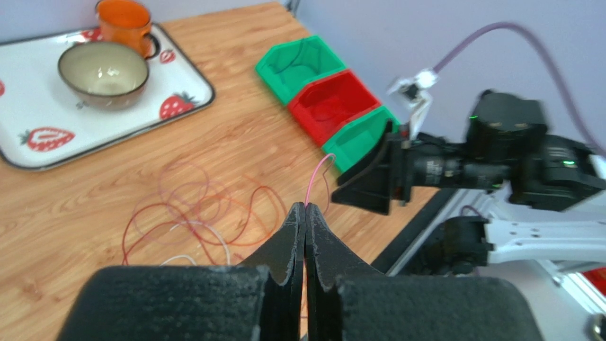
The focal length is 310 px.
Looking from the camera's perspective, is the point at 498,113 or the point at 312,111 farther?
the point at 312,111

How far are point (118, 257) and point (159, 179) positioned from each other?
13.8 cm

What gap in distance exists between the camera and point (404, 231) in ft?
2.120

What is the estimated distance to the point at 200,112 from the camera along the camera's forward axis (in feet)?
2.022

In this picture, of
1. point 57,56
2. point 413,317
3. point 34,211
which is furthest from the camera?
point 57,56

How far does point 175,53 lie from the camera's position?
66.1 cm

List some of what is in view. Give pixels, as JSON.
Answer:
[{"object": "thin pink cable", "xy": [310, 185]}]

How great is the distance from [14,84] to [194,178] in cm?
33.0

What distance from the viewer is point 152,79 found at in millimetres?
612

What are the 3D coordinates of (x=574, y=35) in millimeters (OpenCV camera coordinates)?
(487, -251, 553)

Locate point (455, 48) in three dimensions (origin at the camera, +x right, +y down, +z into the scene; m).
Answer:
(0.334, -0.282, 0.689)

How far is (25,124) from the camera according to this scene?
1.587 ft

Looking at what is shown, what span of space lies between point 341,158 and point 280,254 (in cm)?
55.4

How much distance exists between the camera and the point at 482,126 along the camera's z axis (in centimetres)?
30.6

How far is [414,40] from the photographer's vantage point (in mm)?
754

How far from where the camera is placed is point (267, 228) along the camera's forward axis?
542 mm

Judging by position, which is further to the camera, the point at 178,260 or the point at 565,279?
the point at 565,279

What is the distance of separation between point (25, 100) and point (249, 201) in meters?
0.403
